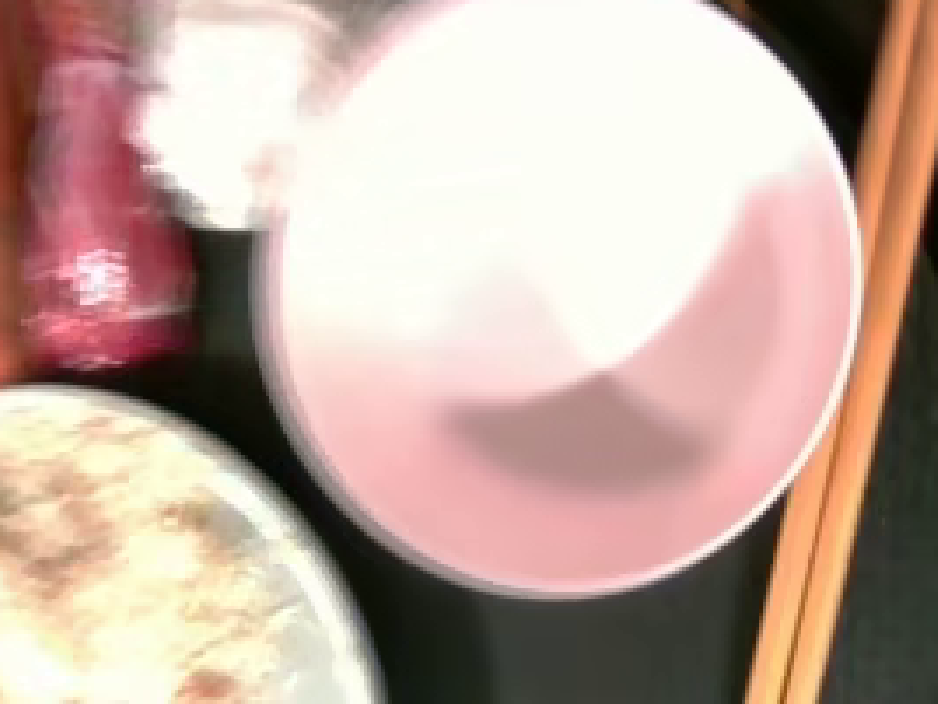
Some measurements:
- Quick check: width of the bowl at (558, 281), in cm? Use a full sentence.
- Width-wise, the bowl at (558, 281) comes in at 11.9 cm.
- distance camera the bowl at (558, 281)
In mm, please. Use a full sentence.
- The bowl at (558, 281) lies at roughly 270 mm from the camera.
